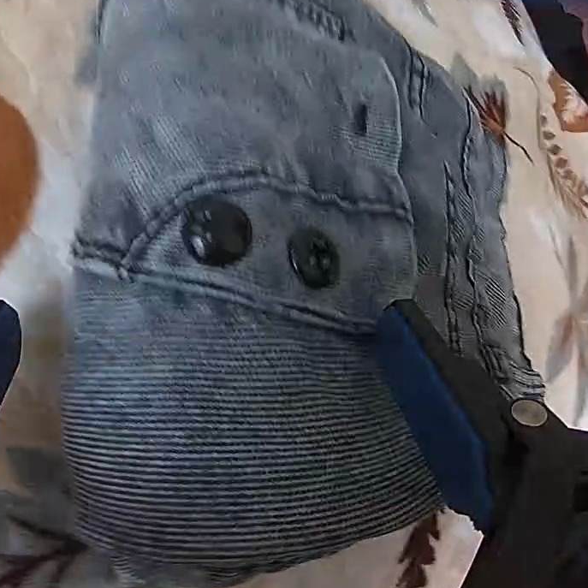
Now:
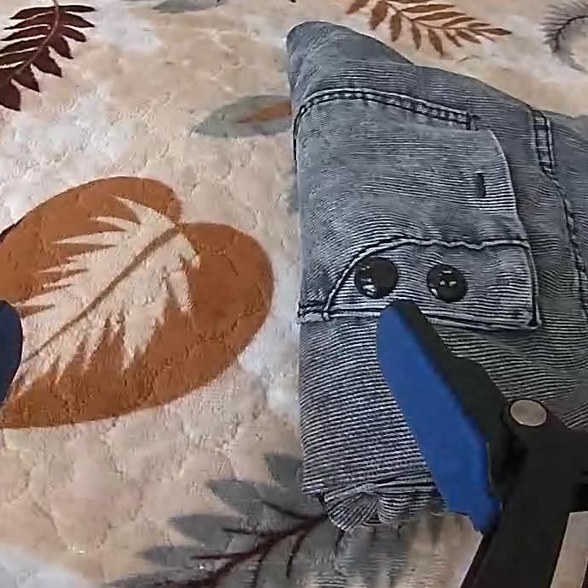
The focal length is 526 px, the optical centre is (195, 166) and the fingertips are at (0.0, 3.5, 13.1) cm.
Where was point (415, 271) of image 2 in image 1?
[275, 232]
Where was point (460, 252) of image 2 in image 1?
[331, 212]
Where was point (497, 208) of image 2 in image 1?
[378, 157]
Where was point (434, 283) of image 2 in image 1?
[299, 256]
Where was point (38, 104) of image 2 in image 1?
out of view
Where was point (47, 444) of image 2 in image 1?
out of view
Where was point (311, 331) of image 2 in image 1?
[96, 290]
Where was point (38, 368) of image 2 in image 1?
out of view
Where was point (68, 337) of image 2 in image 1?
out of view
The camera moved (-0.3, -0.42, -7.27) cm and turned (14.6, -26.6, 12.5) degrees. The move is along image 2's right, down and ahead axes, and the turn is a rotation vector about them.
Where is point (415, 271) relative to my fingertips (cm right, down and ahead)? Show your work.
Match in image 1: (275, 232)
Lens distortion: too large to triangulate
Depth: about 15.8 cm
Right of the camera: about 7.2 cm
Down from the camera: about 3.4 cm
Offset = (right, down, depth) - fingertips = (7.2, 3.4, 15.8) - (0.0, 3.5, 13.1) = (7.2, -0.1, 2.7) cm
Between the fingers? no
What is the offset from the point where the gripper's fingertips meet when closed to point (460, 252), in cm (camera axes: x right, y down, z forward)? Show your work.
Match in image 1: (331, 212)
Lens distortion: too large to triangulate
Depth: about 16.4 cm
Right of the camera: about 9.1 cm
Down from the camera: about 3.0 cm
Offset = (right, down, depth) - fingertips = (9.1, 3.0, 16.4) - (0.0, 3.5, 13.1) = (9.1, -0.5, 3.3) cm
Between the fingers? no
